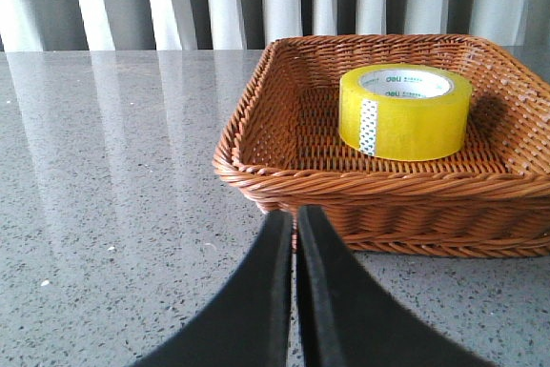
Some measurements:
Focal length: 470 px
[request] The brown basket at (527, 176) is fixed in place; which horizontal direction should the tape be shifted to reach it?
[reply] right
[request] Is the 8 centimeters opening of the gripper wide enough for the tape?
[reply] no
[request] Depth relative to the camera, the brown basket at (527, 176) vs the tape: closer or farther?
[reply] closer
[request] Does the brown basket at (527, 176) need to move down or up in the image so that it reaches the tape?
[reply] up
